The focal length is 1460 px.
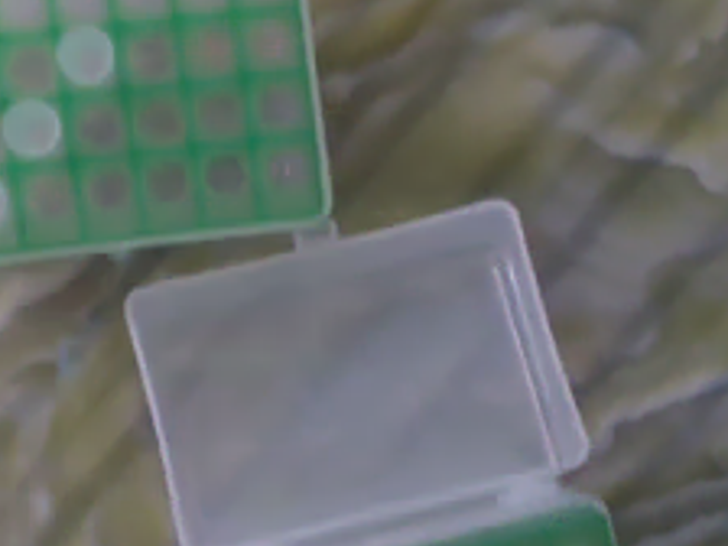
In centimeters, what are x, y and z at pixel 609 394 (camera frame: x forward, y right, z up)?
(56.6, 9.4, -4.7)

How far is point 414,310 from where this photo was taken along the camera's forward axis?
0.55 metres

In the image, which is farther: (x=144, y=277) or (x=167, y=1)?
(x=144, y=277)

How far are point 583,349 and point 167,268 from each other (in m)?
0.16

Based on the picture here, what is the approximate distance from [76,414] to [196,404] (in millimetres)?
45

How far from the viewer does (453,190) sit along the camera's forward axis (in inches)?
21.92

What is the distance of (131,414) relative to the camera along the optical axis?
21.51 inches

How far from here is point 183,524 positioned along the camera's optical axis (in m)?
0.52

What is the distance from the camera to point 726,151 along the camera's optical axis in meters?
0.57

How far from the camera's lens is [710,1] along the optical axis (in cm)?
56.5

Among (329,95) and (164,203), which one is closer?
(164,203)

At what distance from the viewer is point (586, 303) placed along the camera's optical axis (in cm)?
56.4

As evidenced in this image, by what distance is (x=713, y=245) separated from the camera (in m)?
0.57

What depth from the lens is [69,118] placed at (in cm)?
40.4

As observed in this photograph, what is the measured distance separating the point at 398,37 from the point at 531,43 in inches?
1.97

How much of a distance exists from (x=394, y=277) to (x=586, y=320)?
77 mm

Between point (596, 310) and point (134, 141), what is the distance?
0.22 m

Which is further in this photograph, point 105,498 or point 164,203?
point 105,498

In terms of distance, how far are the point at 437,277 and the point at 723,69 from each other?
5.26 inches

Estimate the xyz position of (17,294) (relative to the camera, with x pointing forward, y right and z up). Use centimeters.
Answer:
(54.0, -12.8, -0.8)

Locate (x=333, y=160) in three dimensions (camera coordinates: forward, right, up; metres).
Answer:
(0.551, -0.012, 0.042)
